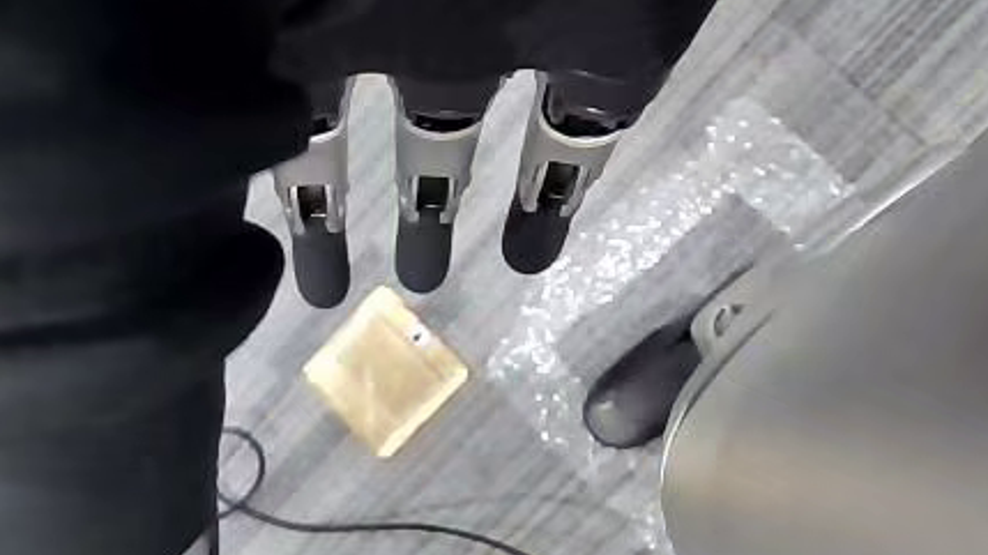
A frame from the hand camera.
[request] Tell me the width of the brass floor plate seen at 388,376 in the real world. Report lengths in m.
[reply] around 0.113m
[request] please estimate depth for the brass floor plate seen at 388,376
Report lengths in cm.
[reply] around 61.0cm
